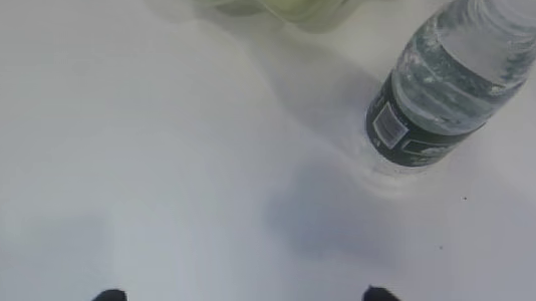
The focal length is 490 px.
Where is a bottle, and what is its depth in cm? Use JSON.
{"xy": [446, 80], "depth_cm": 24.3}
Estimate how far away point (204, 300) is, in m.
0.33
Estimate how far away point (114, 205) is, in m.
0.34
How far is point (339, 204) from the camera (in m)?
0.34
